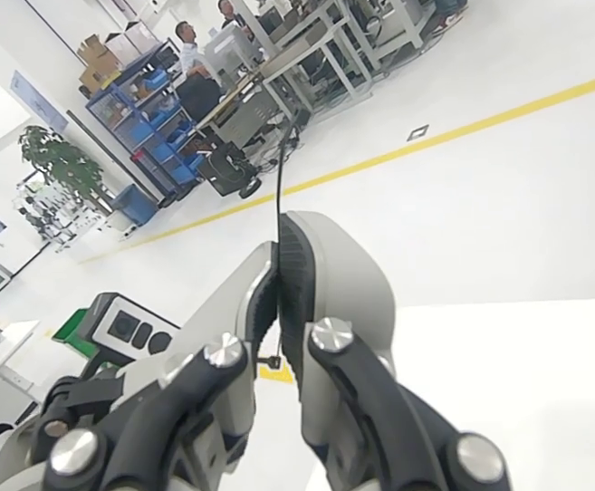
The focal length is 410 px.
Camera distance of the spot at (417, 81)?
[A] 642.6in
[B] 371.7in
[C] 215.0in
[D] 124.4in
D
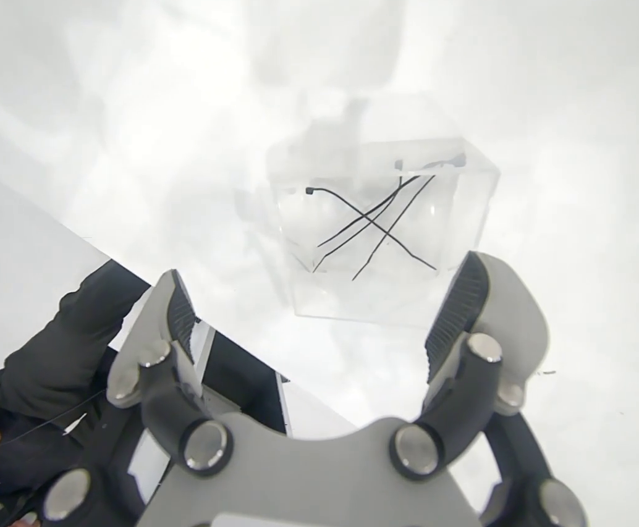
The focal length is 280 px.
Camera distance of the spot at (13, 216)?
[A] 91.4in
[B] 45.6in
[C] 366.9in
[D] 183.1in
B
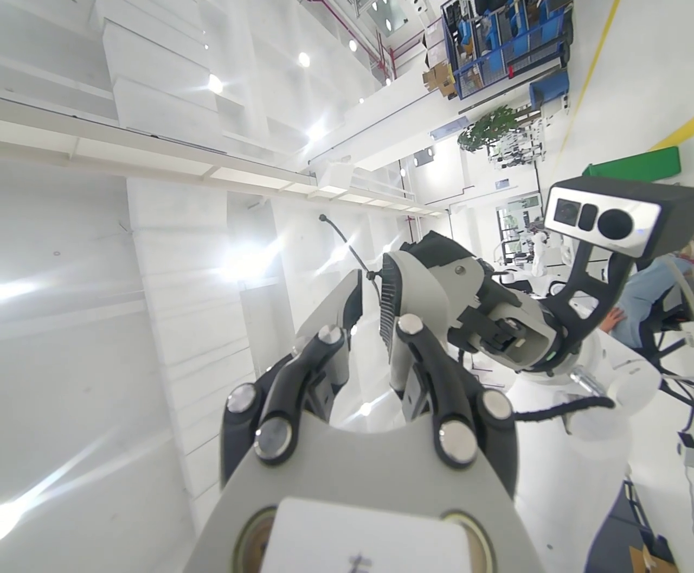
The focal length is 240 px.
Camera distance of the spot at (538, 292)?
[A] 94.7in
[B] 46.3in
A
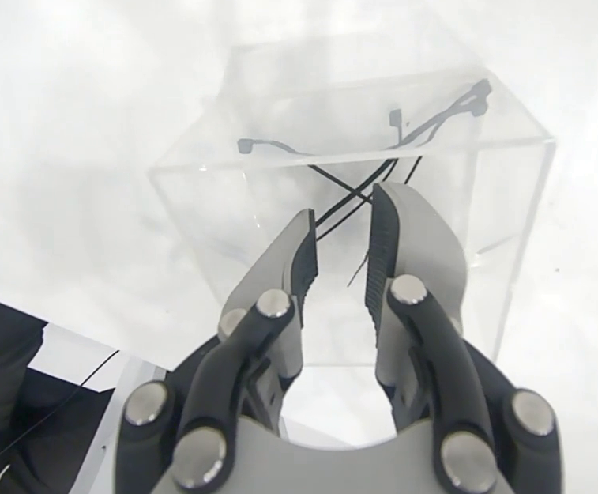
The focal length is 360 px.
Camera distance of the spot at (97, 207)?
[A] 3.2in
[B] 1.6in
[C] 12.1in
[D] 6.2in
D
